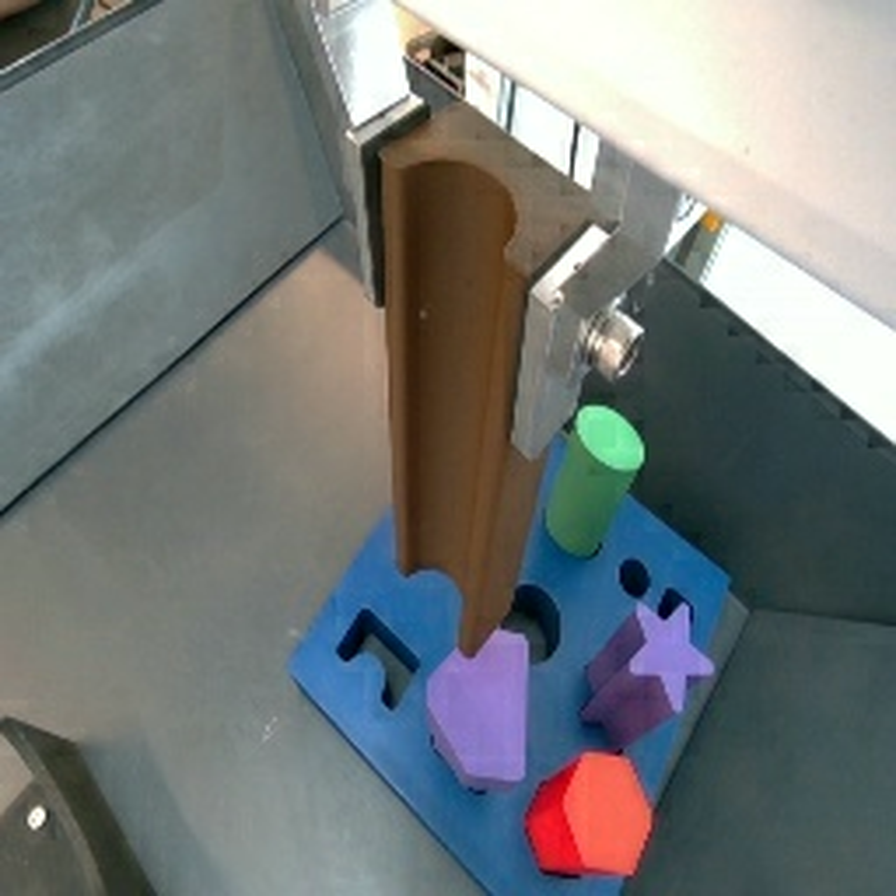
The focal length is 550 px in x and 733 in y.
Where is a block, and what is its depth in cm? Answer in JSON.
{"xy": [474, 708], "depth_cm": 26.4}
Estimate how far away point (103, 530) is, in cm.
45.4
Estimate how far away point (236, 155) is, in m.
0.54
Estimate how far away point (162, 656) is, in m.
0.42
